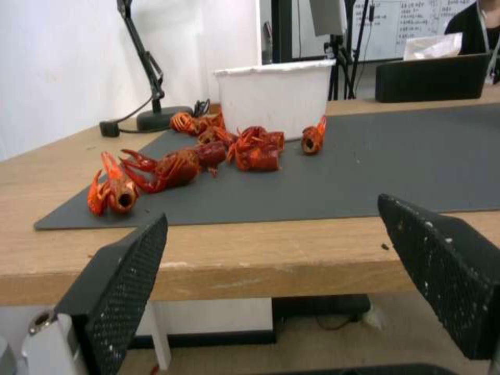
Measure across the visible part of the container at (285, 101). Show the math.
Actual span ≈ 18.1 cm
Endpoints: (221, 107), (327, 98)
Span in the image = √((327 − 221)² + (107 − 98)²) = 106 px
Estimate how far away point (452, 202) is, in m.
0.214
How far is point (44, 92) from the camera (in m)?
0.819
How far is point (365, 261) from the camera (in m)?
0.167
